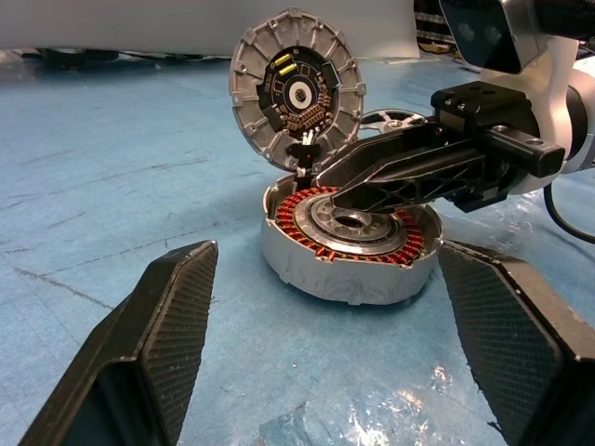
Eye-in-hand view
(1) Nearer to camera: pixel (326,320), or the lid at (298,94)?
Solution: Pixel (326,320) is nearer the lens.
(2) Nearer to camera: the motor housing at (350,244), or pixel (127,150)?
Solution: The motor housing at (350,244) is nearer the lens.
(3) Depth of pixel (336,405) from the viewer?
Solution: Somewhere near 0.134 metres.
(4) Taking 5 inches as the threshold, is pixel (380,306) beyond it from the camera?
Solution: yes
